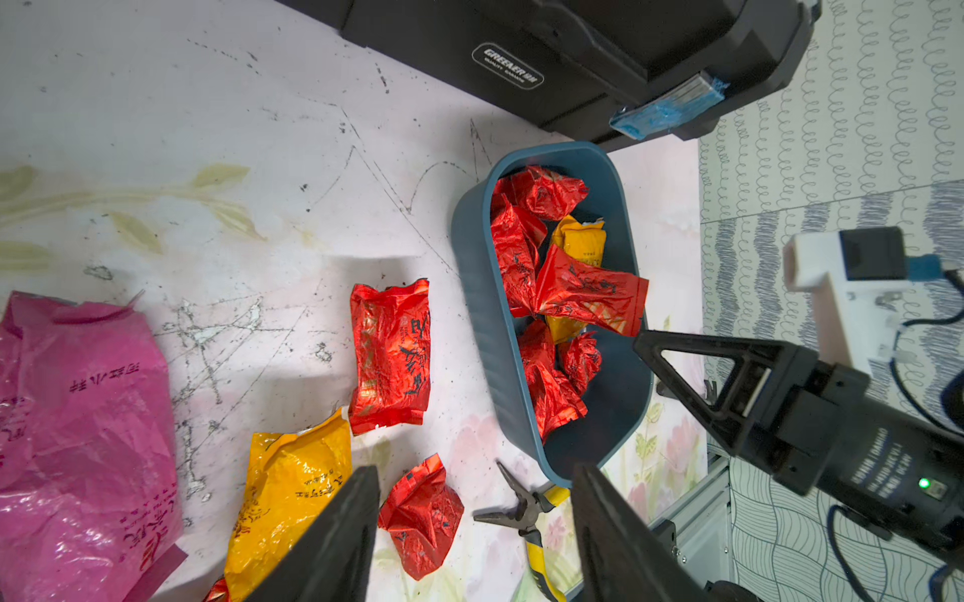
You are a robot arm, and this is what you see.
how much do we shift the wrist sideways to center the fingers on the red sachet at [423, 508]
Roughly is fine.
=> Maybe 3 centimetres to the left.
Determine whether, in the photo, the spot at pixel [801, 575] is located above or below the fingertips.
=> The spot at pixel [801, 575] appears below the fingertips in the photo.
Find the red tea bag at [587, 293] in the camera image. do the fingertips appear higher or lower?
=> The fingertips are lower in the camera image.
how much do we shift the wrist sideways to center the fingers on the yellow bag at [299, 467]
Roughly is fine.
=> Maybe 9 centimetres to the left.
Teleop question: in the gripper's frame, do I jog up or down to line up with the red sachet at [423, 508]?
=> In the gripper's frame, pointing straight at the red sachet at [423, 508] requires the gripper to move down.
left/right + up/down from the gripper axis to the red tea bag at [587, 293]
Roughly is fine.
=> You'd move 9 centimetres to the right and 3 centimetres down.
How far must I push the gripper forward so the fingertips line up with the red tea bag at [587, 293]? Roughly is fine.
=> 18 centimetres forward.
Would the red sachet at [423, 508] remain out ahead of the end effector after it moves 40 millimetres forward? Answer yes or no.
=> Yes.
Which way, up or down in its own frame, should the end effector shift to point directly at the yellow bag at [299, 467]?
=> In the gripper's own frame, the vertical direction toward the yellow bag at [299, 467] is down.
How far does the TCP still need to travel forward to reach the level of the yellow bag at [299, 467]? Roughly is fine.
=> Approx. 6 centimetres.
